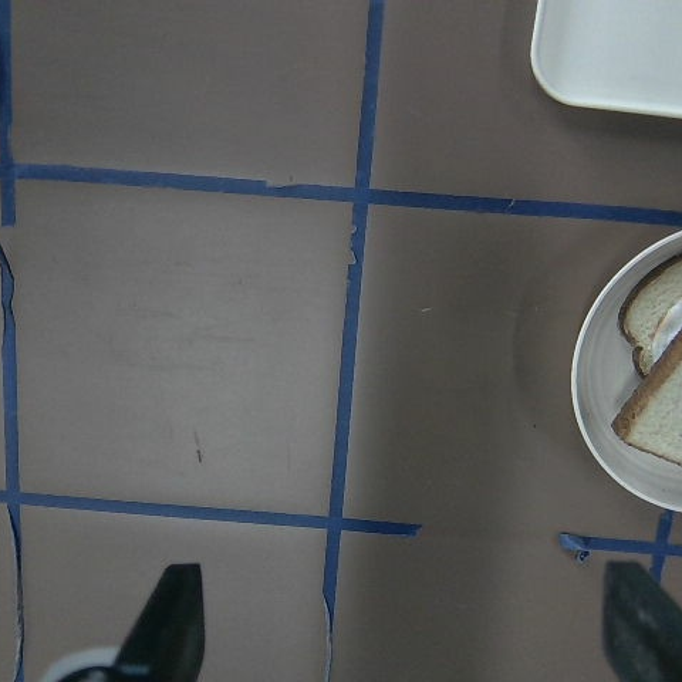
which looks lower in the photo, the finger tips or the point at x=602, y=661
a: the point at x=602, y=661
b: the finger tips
a
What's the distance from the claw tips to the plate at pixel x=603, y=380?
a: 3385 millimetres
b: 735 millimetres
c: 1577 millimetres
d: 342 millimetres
d
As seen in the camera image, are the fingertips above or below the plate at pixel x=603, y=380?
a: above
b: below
b
